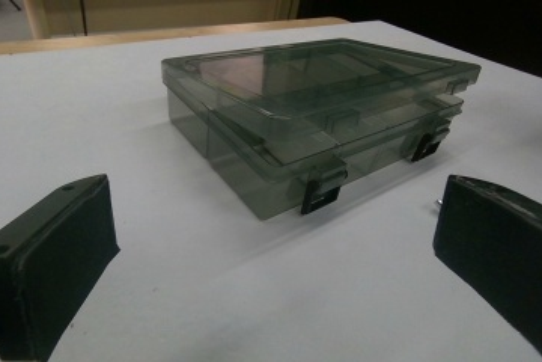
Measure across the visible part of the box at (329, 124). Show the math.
Actual size ≈ 20.6 cm
Edge pixels: (190, 141), (461, 109)
Apparent size = √((461 − 190)² + (141 − 109)²) = 273 px
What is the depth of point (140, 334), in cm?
13.6
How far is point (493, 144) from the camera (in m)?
0.295
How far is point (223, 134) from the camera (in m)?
0.191
